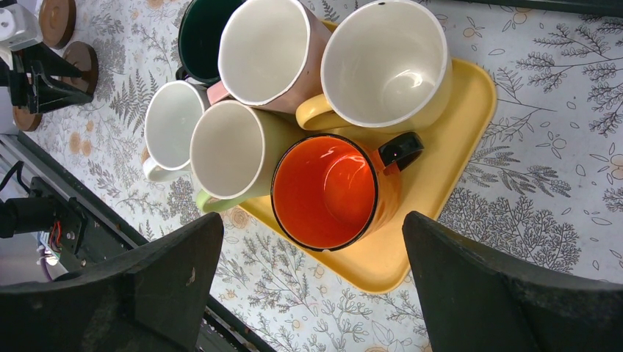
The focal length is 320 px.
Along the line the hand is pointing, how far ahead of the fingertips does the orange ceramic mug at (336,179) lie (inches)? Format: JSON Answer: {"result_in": 4.7}
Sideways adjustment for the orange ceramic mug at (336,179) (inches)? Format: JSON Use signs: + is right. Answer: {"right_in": 0.9}
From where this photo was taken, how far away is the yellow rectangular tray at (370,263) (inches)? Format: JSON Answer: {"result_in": 12.0}
